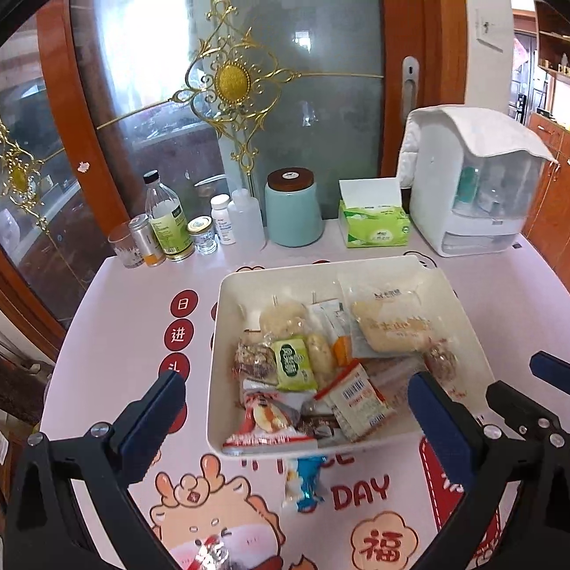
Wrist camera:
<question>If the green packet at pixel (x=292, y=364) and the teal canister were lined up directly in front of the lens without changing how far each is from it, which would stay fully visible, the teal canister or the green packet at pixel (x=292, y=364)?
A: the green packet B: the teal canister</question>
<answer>A: the green packet</answer>
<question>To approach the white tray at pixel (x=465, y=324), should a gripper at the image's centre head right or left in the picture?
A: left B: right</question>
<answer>B: right</answer>
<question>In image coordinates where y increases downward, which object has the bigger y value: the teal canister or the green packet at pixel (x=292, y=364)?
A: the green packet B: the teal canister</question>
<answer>A: the green packet</answer>
